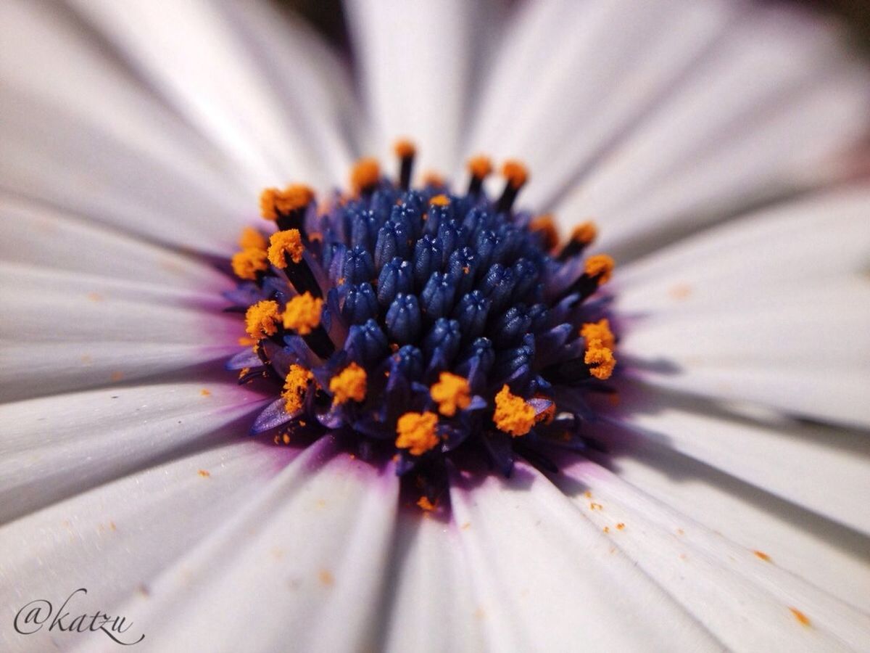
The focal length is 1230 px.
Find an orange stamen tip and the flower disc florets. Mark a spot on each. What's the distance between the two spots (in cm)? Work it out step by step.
Orange stamen tip: pixel (284, 200), depth ≈ 4.6 cm
Flower disc florets: pixel (423, 321), depth ≈ 4.2 cm
Gap in the image plane ≈ 0.7 cm
Depth gap = 4.6 - 4.2 = 0.4 cm
Total distance = √(gap in the image plane² + depth gap²) = √(0.7² + 0.4²) = 0.8 cm
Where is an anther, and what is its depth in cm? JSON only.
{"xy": [512, 184], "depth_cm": 5.0}
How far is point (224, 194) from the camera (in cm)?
4.9
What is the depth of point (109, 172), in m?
0.047
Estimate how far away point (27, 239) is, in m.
0.043
